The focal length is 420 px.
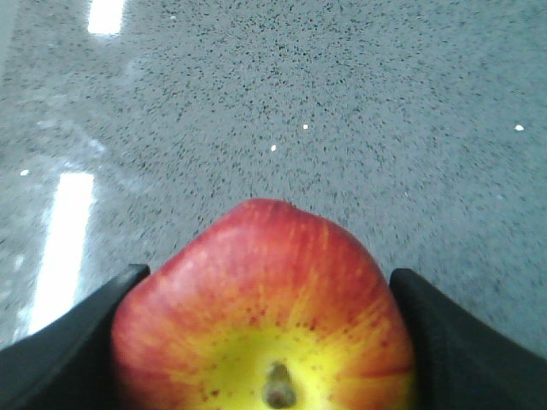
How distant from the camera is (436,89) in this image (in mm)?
335

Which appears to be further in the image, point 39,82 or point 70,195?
point 39,82

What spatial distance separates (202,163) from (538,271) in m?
0.247

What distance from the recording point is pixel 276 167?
0.312 metres

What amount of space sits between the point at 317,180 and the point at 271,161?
0.037 m

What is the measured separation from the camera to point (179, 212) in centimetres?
30.1

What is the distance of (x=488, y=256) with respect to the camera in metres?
0.293

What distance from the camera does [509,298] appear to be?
0.284m

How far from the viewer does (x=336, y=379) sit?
81mm

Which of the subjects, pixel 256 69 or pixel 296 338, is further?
pixel 256 69

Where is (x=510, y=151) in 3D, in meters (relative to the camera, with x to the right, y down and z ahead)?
(0.179, -0.031, 0.318)

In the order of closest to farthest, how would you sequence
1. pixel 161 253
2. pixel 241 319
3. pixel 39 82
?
pixel 241 319, pixel 161 253, pixel 39 82

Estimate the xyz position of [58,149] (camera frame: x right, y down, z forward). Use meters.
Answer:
(-0.159, -0.033, 0.316)

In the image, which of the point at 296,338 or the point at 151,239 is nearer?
the point at 296,338

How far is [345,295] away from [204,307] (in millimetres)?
28

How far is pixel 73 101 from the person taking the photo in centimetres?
32.9

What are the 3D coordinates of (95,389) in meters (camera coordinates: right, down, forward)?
(-0.033, 0.037, 0.080)

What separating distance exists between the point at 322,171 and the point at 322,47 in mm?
109

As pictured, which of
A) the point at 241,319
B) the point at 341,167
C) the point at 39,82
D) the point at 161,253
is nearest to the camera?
the point at 241,319

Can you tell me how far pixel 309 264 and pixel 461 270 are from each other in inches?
9.53

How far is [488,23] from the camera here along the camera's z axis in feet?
1.162

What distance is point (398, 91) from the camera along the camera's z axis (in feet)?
1.095

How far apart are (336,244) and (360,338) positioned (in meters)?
0.019
